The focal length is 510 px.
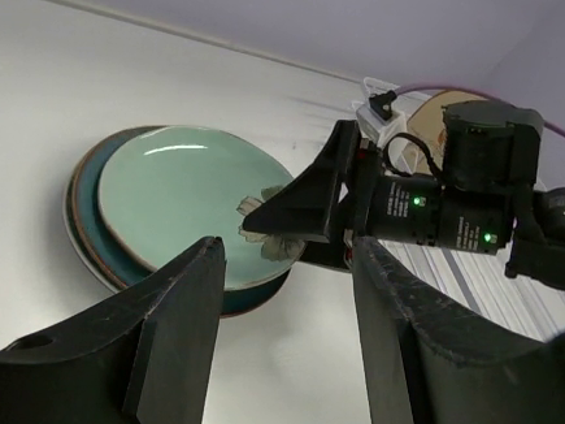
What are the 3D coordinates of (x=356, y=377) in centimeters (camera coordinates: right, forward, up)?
(7.2, 49.7, -16.0)

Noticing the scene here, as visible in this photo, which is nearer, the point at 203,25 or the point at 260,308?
the point at 260,308

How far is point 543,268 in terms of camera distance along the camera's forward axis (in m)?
0.36

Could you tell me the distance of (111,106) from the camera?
21.80 inches

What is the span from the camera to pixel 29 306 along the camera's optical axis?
1.280ft

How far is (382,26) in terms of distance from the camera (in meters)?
0.84

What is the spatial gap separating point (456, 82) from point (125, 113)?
2.344 feet

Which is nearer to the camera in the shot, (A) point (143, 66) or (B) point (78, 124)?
(B) point (78, 124)

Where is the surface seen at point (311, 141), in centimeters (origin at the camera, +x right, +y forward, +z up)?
(4.0, 69.9, 9.8)

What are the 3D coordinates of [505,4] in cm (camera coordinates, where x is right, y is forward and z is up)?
(39.8, 86.8, 36.9)

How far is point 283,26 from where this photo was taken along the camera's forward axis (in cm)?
79.2

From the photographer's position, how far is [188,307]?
0.11m

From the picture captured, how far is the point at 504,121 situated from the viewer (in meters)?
0.33

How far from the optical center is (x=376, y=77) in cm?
94.3

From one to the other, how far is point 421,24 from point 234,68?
1.197 ft

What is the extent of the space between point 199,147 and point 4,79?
199mm

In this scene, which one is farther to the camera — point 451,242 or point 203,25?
point 203,25

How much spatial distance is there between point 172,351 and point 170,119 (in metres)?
0.52

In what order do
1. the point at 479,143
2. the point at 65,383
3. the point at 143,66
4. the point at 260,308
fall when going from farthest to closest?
1. the point at 143,66
2. the point at 260,308
3. the point at 479,143
4. the point at 65,383

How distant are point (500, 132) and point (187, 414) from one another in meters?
0.29

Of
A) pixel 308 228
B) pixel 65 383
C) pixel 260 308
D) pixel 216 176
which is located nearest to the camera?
pixel 65 383

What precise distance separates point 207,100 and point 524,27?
656 millimetres

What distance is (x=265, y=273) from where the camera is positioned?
1.465ft
